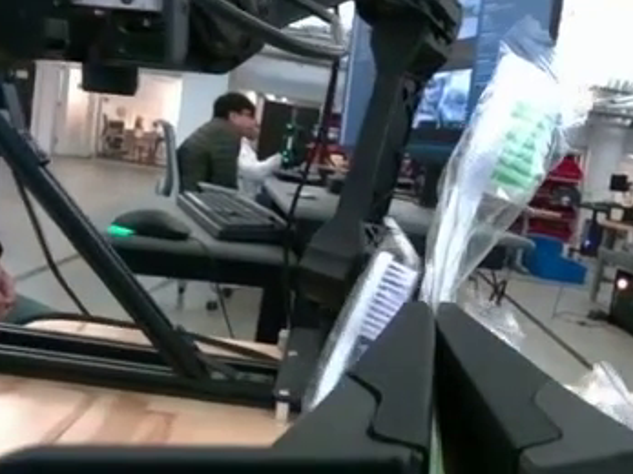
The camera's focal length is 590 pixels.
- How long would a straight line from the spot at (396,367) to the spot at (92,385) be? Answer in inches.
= 21.6
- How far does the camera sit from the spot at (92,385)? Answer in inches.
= 22.3
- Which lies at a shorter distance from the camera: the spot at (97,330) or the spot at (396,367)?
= spot at (396,367)
